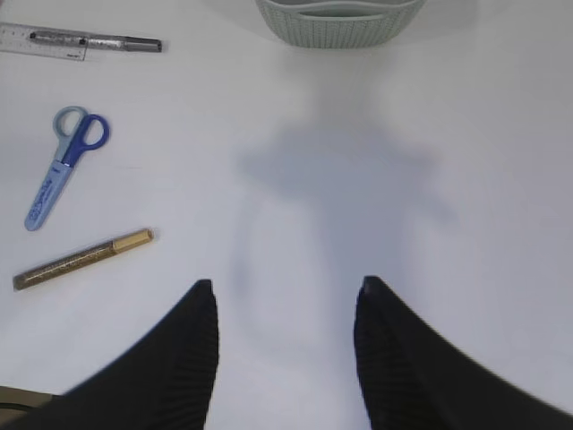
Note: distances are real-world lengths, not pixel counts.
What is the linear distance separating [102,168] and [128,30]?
14.1 cm

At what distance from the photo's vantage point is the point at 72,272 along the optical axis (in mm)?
408

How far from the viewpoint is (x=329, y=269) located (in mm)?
395

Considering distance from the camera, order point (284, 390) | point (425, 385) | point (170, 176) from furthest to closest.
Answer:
point (170, 176), point (284, 390), point (425, 385)

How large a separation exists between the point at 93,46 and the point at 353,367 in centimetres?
38.8

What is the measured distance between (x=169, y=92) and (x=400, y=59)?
22.3cm

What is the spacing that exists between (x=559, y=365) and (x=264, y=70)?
1.209 ft

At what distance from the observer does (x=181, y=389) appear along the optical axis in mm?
84

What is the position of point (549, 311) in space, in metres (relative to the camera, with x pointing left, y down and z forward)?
(-0.224, 0.097, 0.379)

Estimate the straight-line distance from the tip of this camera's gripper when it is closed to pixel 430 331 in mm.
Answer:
44

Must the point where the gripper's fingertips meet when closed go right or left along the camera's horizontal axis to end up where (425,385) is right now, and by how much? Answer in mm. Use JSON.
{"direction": "right", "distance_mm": 23}

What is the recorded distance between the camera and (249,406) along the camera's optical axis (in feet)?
1.26

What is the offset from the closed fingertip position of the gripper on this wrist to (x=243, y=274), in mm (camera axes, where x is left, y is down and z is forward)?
(39, 44, 278)

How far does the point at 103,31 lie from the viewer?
1.441 ft

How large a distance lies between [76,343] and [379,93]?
359 mm

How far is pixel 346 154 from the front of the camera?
409 millimetres

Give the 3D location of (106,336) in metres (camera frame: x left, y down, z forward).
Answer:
(0.163, 0.124, 0.398)

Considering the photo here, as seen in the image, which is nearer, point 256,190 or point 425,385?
point 425,385

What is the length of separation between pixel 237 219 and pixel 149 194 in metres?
0.09

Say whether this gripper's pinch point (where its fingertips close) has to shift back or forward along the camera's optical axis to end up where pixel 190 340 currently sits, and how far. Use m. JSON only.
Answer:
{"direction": "back", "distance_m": 0.032}

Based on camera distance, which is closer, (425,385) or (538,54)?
(425,385)

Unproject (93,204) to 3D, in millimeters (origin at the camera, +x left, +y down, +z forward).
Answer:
(183, 6, 416)

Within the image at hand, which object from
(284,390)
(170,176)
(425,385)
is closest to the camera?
(425,385)

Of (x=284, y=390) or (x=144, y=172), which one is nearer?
(x=284, y=390)

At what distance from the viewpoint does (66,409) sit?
64mm

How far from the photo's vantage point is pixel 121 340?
1.301 ft

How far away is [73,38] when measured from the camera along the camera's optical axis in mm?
433
